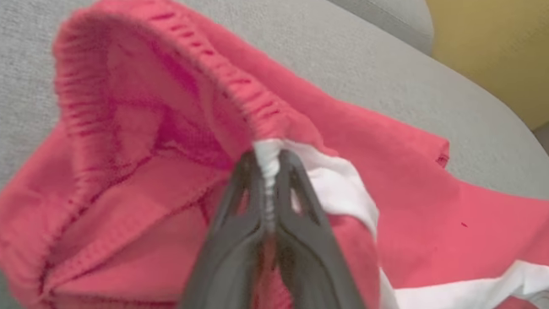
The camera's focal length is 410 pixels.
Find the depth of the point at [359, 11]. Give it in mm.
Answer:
about 605mm
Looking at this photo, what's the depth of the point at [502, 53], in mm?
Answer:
about 680mm
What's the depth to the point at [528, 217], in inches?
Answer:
about 9.4in
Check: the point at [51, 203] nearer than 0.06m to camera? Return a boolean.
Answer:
false
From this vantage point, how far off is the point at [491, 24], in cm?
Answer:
about 68.2cm
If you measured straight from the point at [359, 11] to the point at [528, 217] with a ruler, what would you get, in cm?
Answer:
about 44.4cm
